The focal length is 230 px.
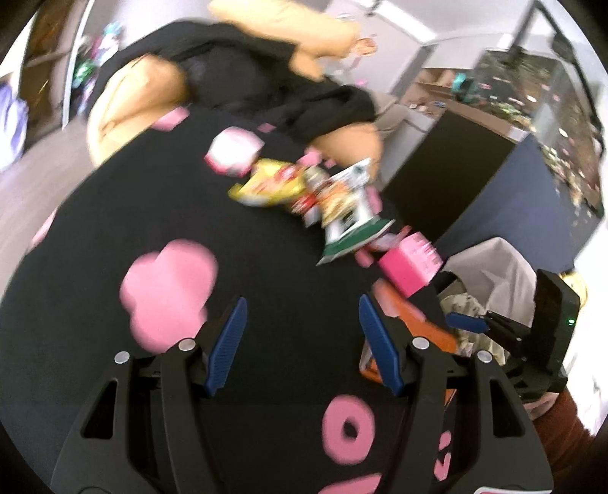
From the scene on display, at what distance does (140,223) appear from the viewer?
162 mm

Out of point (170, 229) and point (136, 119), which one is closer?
point (170, 229)

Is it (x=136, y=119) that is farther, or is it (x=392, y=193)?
(x=392, y=193)

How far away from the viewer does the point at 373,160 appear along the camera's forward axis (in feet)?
1.752

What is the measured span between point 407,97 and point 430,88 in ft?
1.507

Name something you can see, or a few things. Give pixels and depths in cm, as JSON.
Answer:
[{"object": "white bag", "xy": [494, 274], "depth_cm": 46.9}, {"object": "black cloth", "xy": [113, 212], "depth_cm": 15.1}, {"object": "pink box", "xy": [410, 266], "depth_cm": 29.5}]

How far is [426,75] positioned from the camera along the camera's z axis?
95.83 inches

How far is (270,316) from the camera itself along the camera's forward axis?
0.178 m

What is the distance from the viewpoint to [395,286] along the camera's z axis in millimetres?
308

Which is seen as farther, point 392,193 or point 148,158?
point 392,193

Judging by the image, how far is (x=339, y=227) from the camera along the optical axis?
0.256m

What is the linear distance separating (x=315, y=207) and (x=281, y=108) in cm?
33.8

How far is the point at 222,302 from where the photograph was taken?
0.164 metres

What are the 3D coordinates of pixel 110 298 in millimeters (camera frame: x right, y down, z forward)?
(-127, 37, 113)

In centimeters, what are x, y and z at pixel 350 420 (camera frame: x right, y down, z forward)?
(4.0, 14.1, 14.4)

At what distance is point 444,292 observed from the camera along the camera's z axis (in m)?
0.633

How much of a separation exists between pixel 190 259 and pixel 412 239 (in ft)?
1.016

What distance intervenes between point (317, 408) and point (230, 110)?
1.786 feet
